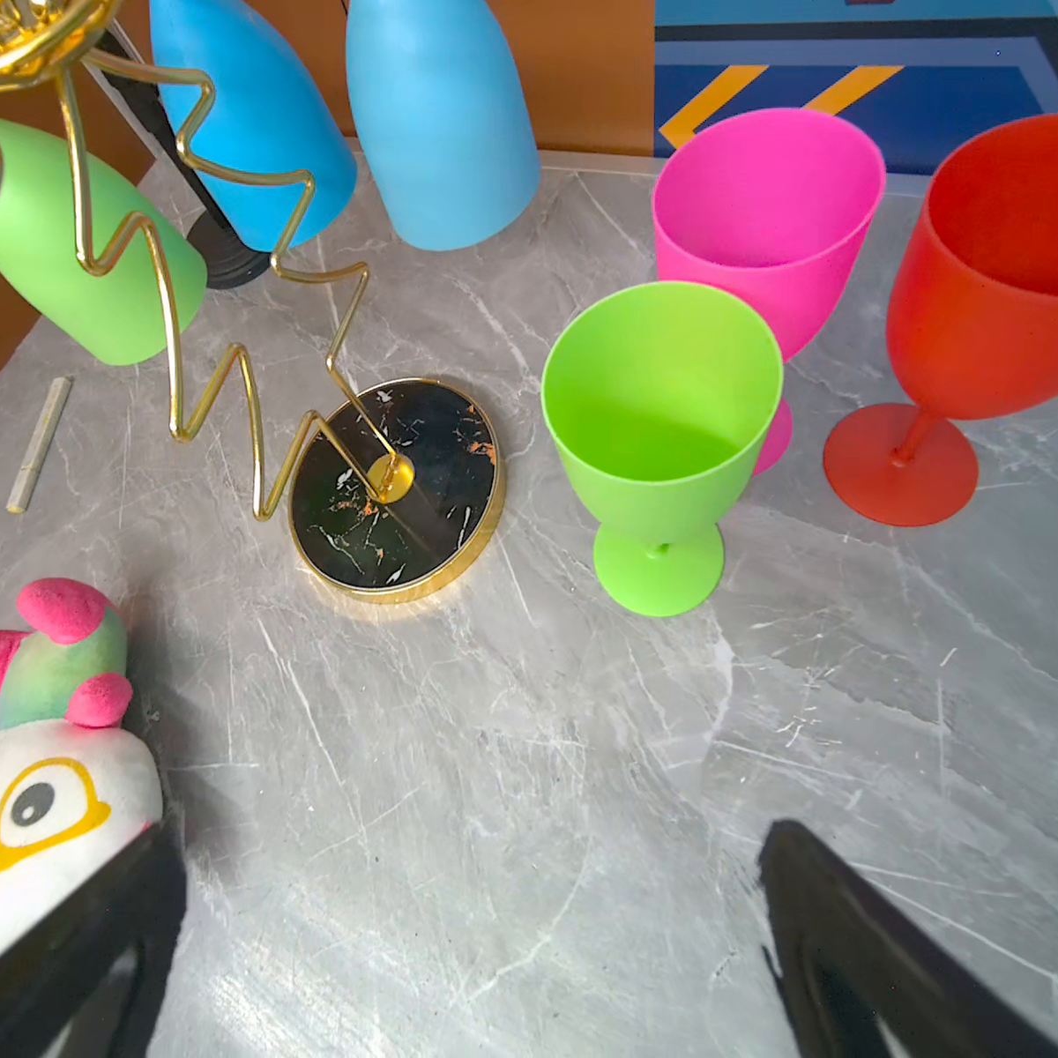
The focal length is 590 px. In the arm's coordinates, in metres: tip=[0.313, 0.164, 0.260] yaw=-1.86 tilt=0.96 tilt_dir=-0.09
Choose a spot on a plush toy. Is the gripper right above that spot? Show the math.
Plush toy: pixel (61, 791)
Going straight down, the gripper lands at: (595, 833)
Offset right in the picture: about -0.279 m
Offset up in the picture: about 0.021 m
Picture right, in the arm's axes = (cos(yaw), sin(yaw)) = (cos(-1.86), sin(-1.86)) = (-0.285, -0.958)
Picture up, in the arm's axes = (-sin(yaw), cos(yaw)) = (0.958, -0.285)
Move = offset right * picture right + offset up * picture up = -0.279 * (-0.285, -0.958) + 0.021 * (0.958, -0.285) = (0.100, 0.261) m
New position = tip + move = (0.313, 0.164) + (0.100, 0.261) = (0.413, 0.425) m
Length of the move = sqrt(0.100^2 + 0.261^2) = 0.280 m
Lined up (within 0.02 m)? 0.280 >= 0.02, so no
